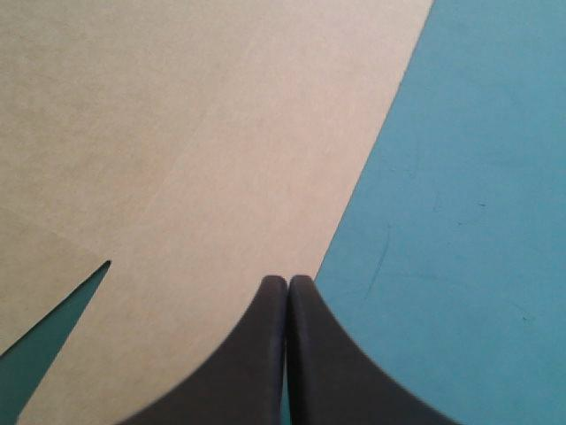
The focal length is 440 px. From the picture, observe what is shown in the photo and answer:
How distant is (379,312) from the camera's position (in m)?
0.219

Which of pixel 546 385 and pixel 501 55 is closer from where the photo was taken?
pixel 546 385

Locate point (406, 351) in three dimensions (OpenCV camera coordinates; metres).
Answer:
(0.060, 0.078, 0.214)

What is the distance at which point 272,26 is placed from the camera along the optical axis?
0.290 m

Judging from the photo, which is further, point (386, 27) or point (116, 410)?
point (386, 27)

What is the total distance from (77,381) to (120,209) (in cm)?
8.4

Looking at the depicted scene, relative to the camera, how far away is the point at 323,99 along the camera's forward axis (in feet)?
0.887

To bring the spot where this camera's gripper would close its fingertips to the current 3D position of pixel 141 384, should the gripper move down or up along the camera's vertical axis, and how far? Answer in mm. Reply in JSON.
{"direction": "down", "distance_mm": 56}

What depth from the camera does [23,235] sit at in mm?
225

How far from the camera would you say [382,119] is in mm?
267

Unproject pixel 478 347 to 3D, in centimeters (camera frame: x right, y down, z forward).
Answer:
(9.7, 7.7, 21.8)

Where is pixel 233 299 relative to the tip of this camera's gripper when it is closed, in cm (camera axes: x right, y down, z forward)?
(-2.5, 2.2, 9.6)

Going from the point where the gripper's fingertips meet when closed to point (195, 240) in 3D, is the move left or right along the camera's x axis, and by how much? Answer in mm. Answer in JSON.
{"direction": "left", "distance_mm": 47}

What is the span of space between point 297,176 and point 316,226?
3.1 centimetres

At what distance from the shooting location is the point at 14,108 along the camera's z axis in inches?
10.00

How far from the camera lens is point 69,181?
238mm

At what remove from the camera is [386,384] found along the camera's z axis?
0.233 feet

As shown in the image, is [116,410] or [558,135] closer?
[116,410]

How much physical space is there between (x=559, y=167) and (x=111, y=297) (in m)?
0.260

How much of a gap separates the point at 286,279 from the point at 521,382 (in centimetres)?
12.3

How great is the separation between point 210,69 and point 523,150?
0.644 ft

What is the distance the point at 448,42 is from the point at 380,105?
73 mm

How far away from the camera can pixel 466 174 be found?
256 millimetres

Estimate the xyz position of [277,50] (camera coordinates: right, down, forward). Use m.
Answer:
(-0.003, -0.092, 0.283)

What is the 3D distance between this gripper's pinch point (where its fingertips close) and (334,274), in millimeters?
107
